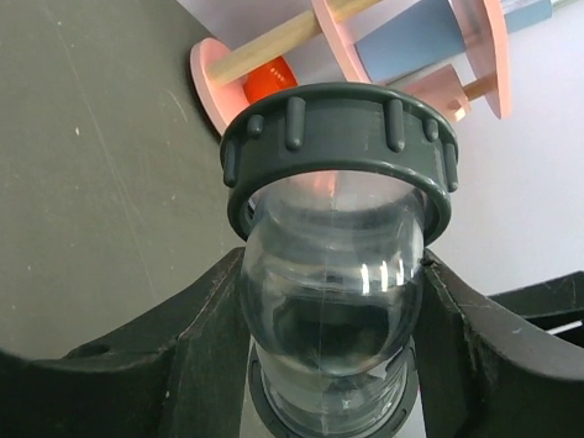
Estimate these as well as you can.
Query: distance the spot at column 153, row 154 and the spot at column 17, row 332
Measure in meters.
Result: 0.229 meters
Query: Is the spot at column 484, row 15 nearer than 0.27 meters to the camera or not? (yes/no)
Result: no
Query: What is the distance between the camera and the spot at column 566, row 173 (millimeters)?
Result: 787 millimeters
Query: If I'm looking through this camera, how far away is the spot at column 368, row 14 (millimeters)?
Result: 740 millimeters
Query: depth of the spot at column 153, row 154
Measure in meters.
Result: 0.476 meters
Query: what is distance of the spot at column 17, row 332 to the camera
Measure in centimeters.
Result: 28.6 centimeters
